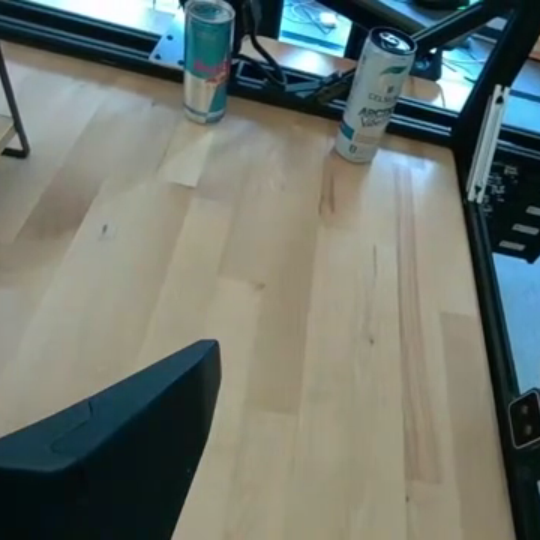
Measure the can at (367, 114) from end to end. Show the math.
Physical size ~ 16.0 cm
Edge pixels: (352, 161), (396, 30)
Size in the image = sqrt((396 - 352)**2 + (161 - 30)**2) = 138 px
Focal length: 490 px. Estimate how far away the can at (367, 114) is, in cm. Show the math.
Distance from the camera = focal length * physical size / size in the image = 490 * 16.0 / 138 = 56.8 cm
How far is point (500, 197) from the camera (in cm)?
75.9
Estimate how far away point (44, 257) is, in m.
0.44
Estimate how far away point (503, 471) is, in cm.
42.9
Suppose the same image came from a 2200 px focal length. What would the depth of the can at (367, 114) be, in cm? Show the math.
Distance from the camera = focal length * physical size / size in the image = 2200 * 16.0 / 138 = 255.1 cm
